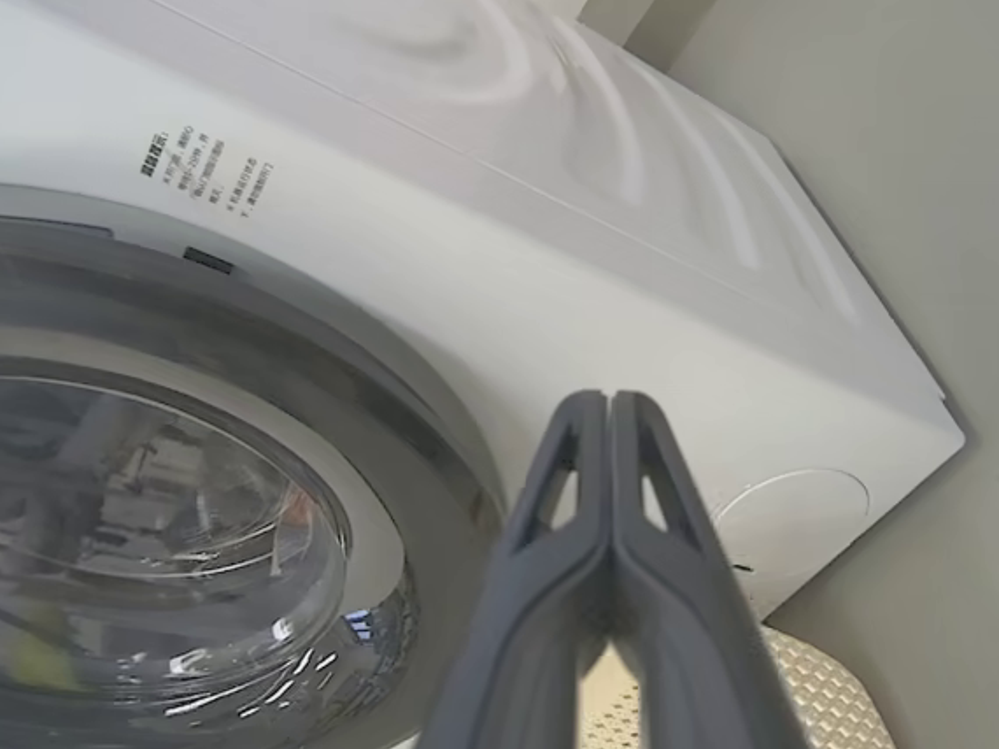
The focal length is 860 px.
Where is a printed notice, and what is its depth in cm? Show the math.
Position in the image: (188, 160)
Endpoints: (146, 144), (264, 193)
Size in the image = sqrt((264 - 146)^2 + (193 - 144)^2) = 128 px
True size ≈ 4.8 cm
Depth = focal length * true size / size in the image = 860 * 4.8 / 128 = 32.2 cm
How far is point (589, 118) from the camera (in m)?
0.54
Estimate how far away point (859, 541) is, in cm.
56.0
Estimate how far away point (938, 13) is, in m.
0.69
